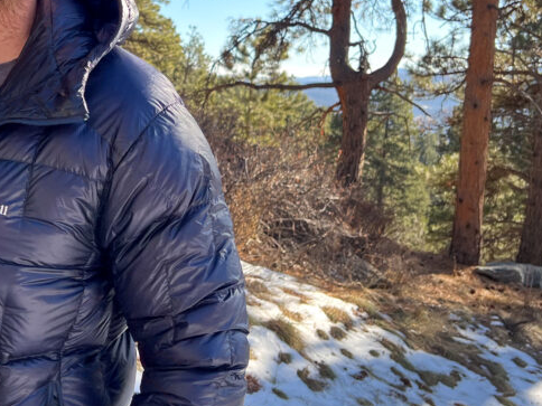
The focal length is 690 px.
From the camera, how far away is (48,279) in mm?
1225

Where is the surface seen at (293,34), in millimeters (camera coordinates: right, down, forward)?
(401, -3136, 12932)

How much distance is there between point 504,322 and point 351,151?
438 cm

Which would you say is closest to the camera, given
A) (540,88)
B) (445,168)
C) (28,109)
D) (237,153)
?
(28,109)

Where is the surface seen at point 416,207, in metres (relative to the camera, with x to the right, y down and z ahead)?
(7.87, 0.18, 40.71)

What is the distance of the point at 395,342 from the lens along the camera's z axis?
21.5ft

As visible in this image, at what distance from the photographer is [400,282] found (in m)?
9.63

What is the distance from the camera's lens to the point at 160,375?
1.21m

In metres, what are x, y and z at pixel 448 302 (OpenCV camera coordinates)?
(2.17, 1.23, 9.32)

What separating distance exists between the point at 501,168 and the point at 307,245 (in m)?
12.4

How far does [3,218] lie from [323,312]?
5253 mm

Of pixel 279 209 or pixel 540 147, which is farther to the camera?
pixel 540 147

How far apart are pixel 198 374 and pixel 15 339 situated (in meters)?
0.34

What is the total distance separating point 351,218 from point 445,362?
13.0 feet

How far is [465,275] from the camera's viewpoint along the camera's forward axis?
11.6 m

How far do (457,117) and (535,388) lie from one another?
41.2 ft

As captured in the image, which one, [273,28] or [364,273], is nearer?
[364,273]

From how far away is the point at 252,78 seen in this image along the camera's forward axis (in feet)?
42.0

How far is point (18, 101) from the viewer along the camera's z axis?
121cm

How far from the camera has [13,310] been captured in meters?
1.20

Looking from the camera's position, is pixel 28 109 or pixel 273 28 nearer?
pixel 28 109

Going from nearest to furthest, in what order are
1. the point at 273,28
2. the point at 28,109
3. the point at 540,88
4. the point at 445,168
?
the point at 28,109 < the point at 273,28 < the point at 540,88 < the point at 445,168

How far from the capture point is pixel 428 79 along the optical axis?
666 inches
